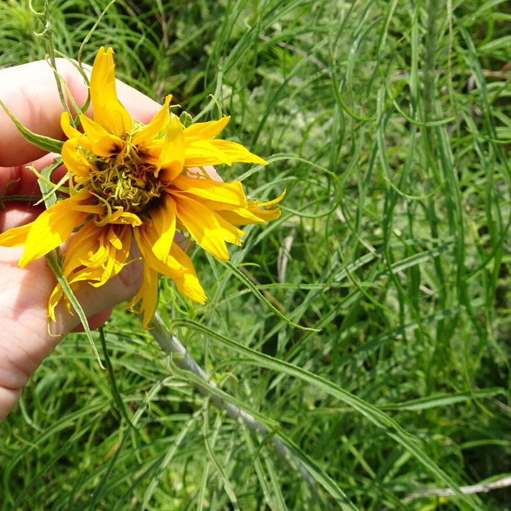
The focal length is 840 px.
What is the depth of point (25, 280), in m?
0.252
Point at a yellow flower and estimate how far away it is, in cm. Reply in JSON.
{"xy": [138, 198], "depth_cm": 22.3}
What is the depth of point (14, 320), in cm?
24.9
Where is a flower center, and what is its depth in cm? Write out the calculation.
Position in the image: (125, 182)
Edge pixels: (91, 174), (161, 191)
Size in the image = sqrt((161 - 91)^2 + (191 - 174)^2) = 72 px
Actual size: about 1.9 cm
Distance = focal length * actual size / size in the image = 840 * 1.9 / 72 = 22.2 cm
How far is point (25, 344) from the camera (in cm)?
25.3
